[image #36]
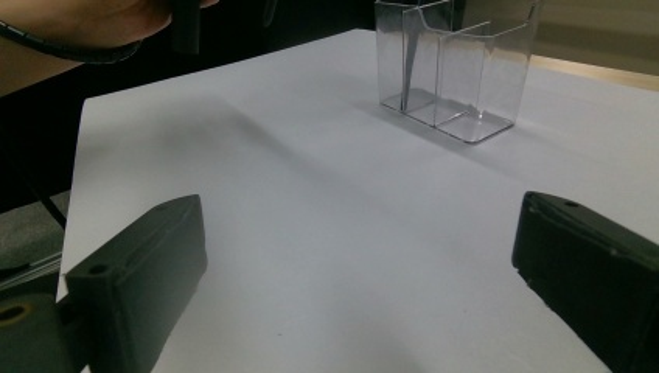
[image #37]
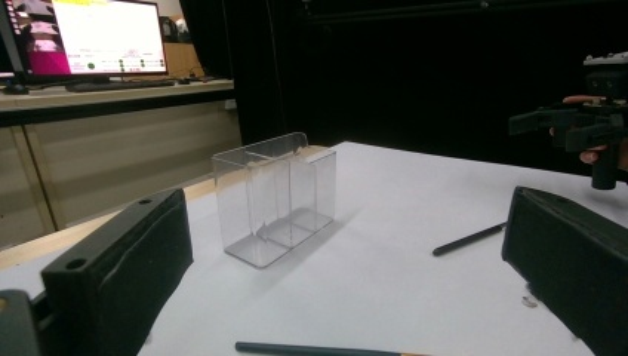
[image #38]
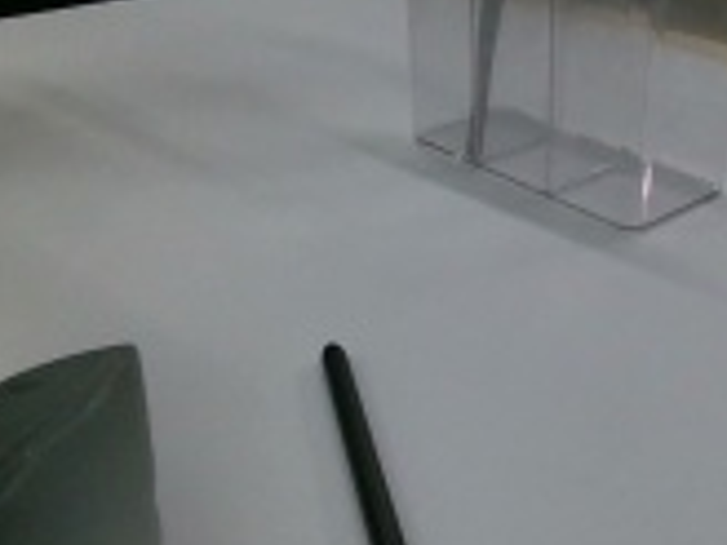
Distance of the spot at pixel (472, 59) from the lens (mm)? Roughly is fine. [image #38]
The spot at pixel (472, 59) has a depth from the camera of 371 millimeters.

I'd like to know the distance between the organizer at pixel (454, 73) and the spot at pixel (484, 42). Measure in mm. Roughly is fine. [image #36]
Straight-line distance, the organizer at pixel (454, 73) to the spot at pixel (484, 42): 33 millimeters.

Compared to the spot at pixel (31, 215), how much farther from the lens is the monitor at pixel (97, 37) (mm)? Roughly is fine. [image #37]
The depth of the monitor at pixel (97, 37) exceeds that of the spot at pixel (31, 215) by 295 millimeters.

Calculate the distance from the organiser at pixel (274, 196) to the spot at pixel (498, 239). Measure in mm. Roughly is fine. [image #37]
The 3D distance between the organiser at pixel (274, 196) and the spot at pixel (498, 239) comes to 248 millimeters.

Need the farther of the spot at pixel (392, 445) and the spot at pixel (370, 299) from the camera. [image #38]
Of the spot at pixel (392, 445) and the spot at pixel (370, 299), the more distant from the viewpoint is the spot at pixel (370, 299).

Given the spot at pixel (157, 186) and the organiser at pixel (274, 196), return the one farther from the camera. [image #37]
Comparing the organiser at pixel (274, 196) and the spot at pixel (157, 186), the more distant object is the spot at pixel (157, 186).

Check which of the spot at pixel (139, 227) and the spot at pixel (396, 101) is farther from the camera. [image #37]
Between the spot at pixel (139, 227) and the spot at pixel (396, 101), the more distant from the lens is the spot at pixel (396, 101).

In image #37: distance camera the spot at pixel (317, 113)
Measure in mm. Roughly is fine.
The camera is separated from the spot at pixel (317, 113) by 1572 millimeters.

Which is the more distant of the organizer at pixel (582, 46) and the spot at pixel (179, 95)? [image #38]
Between the organizer at pixel (582, 46) and the spot at pixel (179, 95), the more distant from the lens is the spot at pixel (179, 95).

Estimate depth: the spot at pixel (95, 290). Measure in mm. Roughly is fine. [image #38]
The distance between the lens and the spot at pixel (95, 290) is 330 millimeters.

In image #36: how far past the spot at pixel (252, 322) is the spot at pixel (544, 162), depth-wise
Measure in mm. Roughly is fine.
Relative to the camera, the spot at pixel (544, 162) is deeper than the spot at pixel (252, 322) by 73 millimeters.

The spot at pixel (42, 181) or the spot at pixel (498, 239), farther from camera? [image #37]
Of the spot at pixel (42, 181) and the spot at pixel (498, 239), the one with the larger depth is the spot at pixel (42, 181).

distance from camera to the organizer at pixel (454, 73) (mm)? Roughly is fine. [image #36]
The organizer at pixel (454, 73) appears at a camera distance of 259 millimeters.

